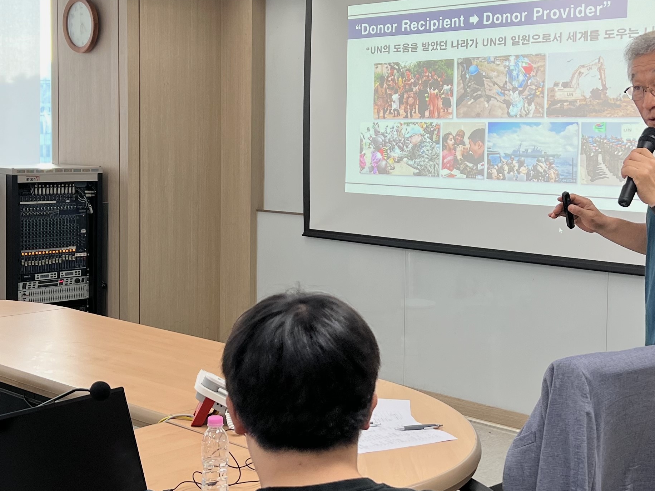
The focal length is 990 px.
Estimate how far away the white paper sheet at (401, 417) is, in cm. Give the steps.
Endpoints: (357, 450), (454, 436)
Actual size ≈ 24.4 cm
Size in the image = √((454 - 357)² + (450 - 436)²) = 98 px
Depth = focal length × actual size / size in the image = 990 × 24.4 / 98 = 246.5 cm
